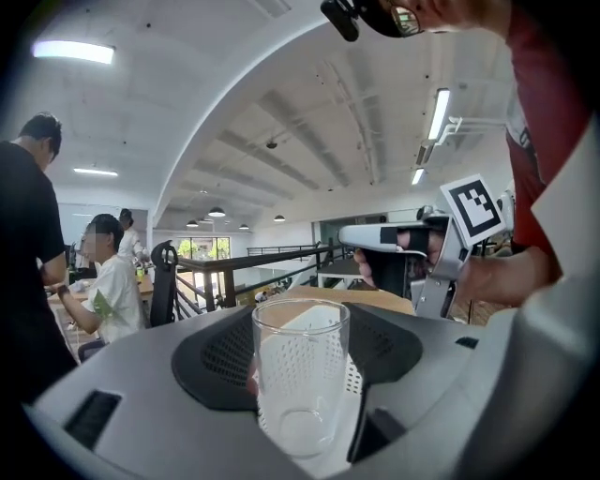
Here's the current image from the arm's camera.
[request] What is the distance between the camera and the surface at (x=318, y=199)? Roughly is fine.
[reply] 715 cm
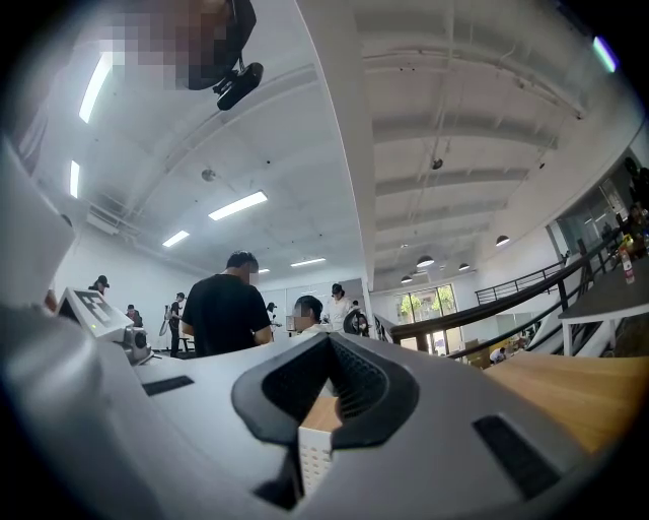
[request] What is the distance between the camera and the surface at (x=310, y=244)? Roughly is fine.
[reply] 555 cm
